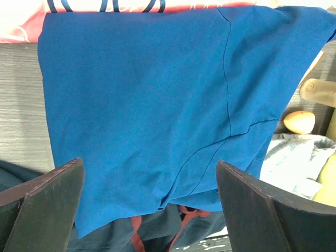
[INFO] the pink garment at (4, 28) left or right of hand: left
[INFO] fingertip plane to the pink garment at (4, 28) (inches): 5.7
